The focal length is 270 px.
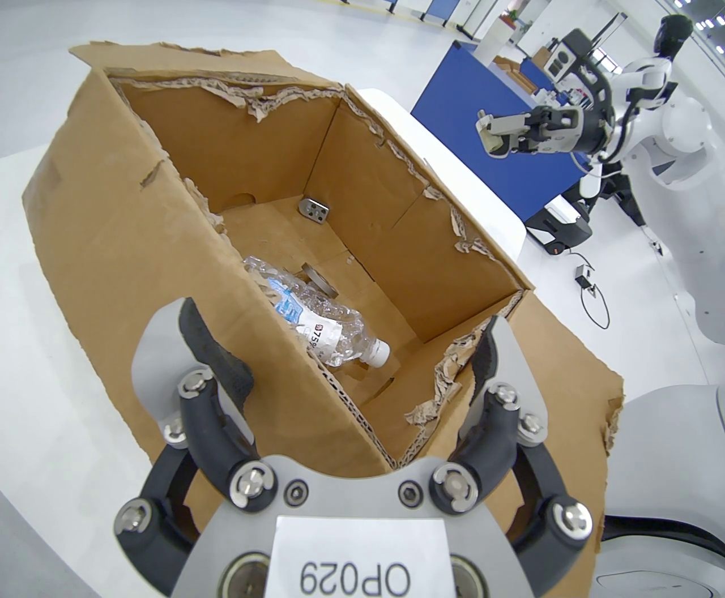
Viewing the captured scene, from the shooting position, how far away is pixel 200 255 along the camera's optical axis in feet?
0.465

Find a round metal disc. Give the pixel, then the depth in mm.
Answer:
(319,282), 315 mm

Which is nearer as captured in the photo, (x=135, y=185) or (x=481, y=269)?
(x=135, y=185)

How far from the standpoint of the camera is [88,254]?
166mm

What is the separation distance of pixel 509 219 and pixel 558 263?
7.224ft

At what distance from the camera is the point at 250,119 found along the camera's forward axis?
255mm

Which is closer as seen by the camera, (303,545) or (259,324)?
(303,545)

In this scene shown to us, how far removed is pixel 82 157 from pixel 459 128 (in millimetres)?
1148

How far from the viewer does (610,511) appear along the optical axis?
1.000 ft

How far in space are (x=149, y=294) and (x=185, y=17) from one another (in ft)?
8.830

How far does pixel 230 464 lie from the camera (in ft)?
0.213

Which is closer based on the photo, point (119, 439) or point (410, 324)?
point (119, 439)

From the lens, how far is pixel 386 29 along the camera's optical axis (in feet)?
11.631

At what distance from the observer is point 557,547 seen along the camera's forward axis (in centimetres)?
5.5

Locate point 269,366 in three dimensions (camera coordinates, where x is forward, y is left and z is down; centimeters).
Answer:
(12.8, 3.9, 2.9)

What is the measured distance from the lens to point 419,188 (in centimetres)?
29.6

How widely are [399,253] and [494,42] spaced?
109.8cm

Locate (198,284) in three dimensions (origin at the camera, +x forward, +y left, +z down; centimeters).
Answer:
(13.4, 7.7, -1.1)

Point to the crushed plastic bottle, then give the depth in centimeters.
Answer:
(316, 324), 25.9 centimeters
